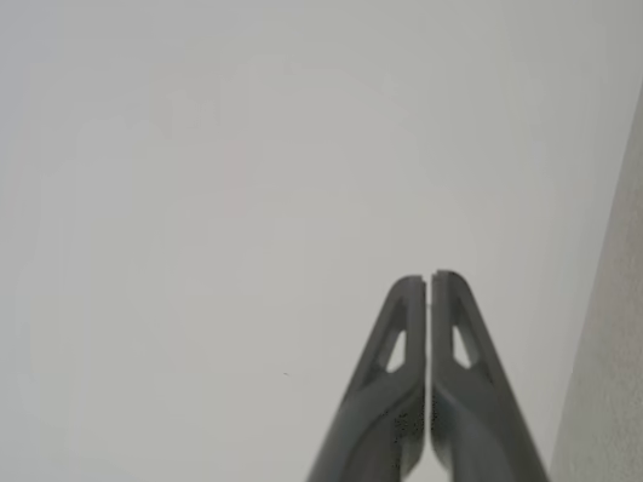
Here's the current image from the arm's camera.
camera distance difference the point at (231, 472) vs the point at (424, 90) ... 27 centimetres
deeper object, the point at (339, 210) vs the point at (244, 384) ... the point at (244, 384)
the point at (637, 470) distance from lens ... 34 centimetres
the point at (188, 0) → the point at (339, 210) length ... 24 centimetres
straight-line distance the point at (395, 55) to the point at (637, 470) ... 39 centimetres
